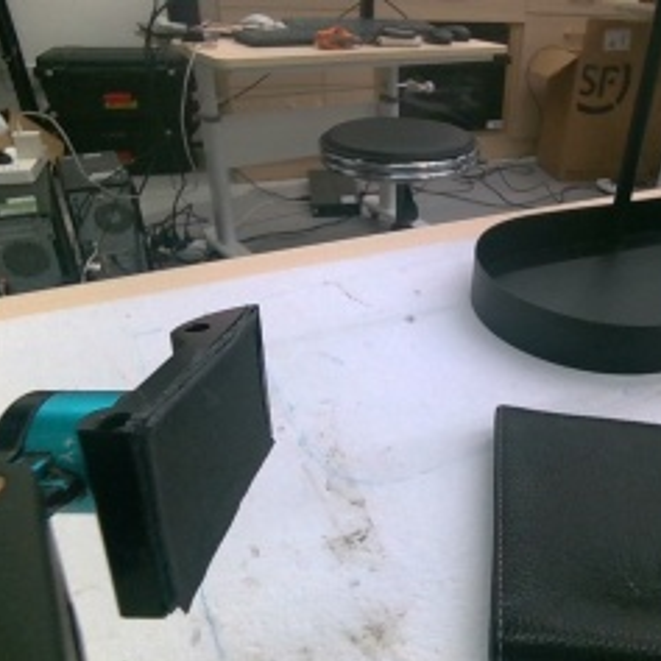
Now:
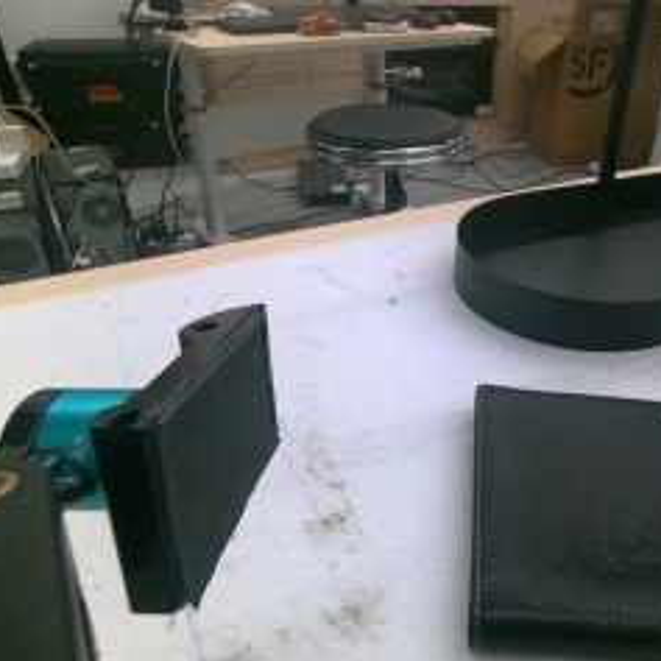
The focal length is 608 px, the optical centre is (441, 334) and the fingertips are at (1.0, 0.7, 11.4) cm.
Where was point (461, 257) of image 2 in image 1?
[478, 276]
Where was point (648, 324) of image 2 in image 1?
out of view
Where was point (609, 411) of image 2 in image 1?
[627, 435]
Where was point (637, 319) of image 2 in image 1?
[652, 342]
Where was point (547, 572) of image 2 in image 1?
[569, 596]
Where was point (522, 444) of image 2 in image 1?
[542, 466]
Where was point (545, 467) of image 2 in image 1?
[565, 490]
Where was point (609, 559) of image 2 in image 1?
[630, 584]
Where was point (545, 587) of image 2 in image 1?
[567, 611]
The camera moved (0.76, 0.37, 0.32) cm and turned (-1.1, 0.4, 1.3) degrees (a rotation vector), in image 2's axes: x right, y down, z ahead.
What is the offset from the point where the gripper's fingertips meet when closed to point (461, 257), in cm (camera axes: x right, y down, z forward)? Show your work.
Match in image 1: (478, 276)
Lens distortion: small, but the point shifts too little to triangulate reliably
Depth ≈ 34.3 cm
Right of the camera = (x - centre x) × depth / focal length = (461 - 441) × 34.3 / 608 = 1.1 cm
Down from the camera = (y - centre y) × depth / focal length = (257 - 334) × 34.3 / 608 = -4.3 cm
Offset = (right, down, depth) - fingertips = (1.1, -4.3, 34.3) - (1.0, 0.7, 11.4) = (0.1, -5.0, 22.9) cm
Between the fingers? no
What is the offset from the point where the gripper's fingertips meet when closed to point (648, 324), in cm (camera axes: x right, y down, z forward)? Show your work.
Match in image 1: out of view, so can't triangulate
Depth ≈ 31.1 cm
Right of the camera = (x - centre x) × depth / focal length = (648 - 441) × 31.1 / 608 = 10.6 cm
Down from the camera = (y - centre y) × depth / focal length = (324 - 334) × 31.1 / 608 = -0.5 cm
Offset = (right, down, depth) - fingertips = (10.6, -0.5, 31.1) - (1.0, 0.7, 11.4) = (9.6, -1.2, 19.7) cm
Between the fingers? no
